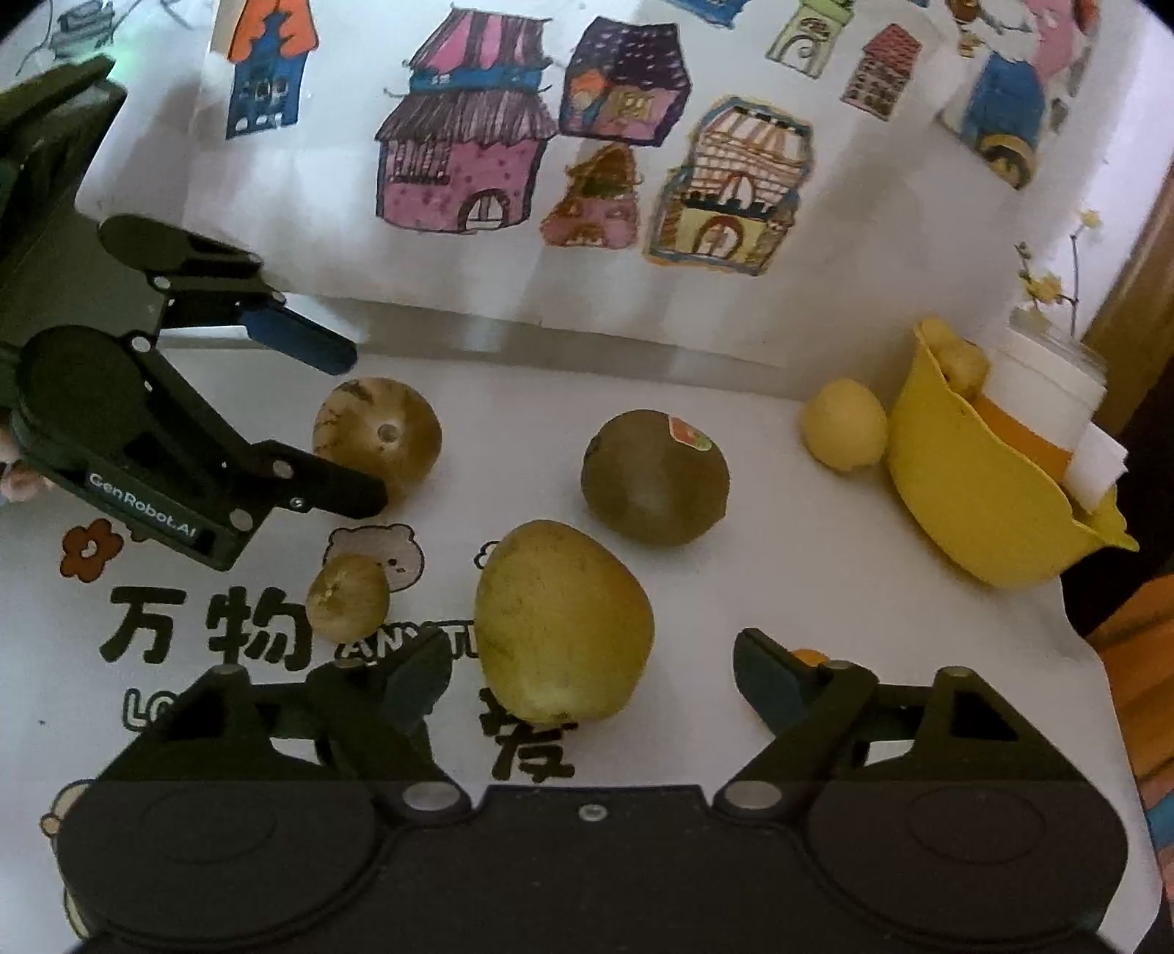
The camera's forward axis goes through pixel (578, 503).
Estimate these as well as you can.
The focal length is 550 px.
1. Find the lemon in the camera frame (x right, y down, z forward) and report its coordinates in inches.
(6.0, -1.9, 12.0)
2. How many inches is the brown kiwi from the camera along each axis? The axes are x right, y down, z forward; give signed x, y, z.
(1.0, -0.4, 8.4)
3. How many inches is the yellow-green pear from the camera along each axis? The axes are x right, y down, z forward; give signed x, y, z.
(-0.3, 1.2, 5.8)
